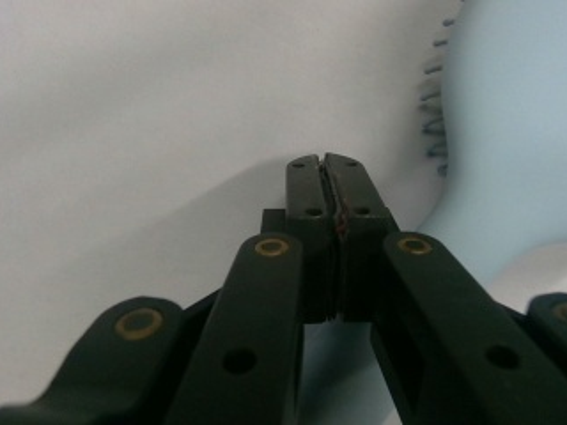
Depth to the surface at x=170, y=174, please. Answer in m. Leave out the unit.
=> 0.108
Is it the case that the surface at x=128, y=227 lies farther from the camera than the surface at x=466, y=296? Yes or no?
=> Yes.
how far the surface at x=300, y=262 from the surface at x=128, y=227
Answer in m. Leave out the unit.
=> 0.061
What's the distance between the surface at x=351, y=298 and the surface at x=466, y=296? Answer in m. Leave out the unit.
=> 0.025
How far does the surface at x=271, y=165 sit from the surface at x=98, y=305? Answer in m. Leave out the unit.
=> 0.061
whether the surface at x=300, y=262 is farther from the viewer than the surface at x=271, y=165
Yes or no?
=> No.
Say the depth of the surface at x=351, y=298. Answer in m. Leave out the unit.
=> 0.078
